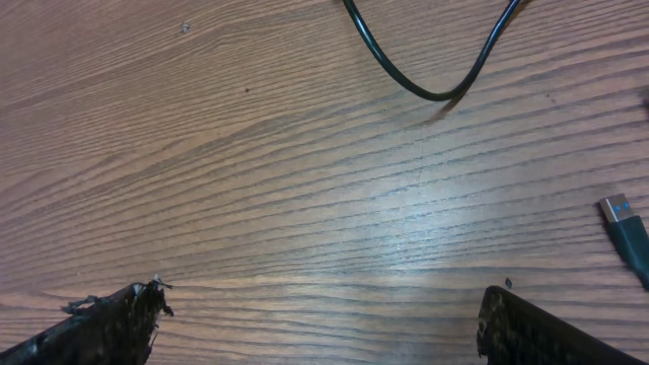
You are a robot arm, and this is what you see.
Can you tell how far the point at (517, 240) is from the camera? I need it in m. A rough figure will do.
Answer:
Approx. 0.19 m.
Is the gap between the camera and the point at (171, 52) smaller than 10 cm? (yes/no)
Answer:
No.
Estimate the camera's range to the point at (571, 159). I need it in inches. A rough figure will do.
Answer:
Approx. 7 in.
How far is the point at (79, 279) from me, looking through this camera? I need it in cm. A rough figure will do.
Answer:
Approx. 29 cm.
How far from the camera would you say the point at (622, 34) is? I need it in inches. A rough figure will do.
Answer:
Approx. 8 in.
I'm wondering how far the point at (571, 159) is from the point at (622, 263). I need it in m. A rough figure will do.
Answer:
Approx. 0.06 m.
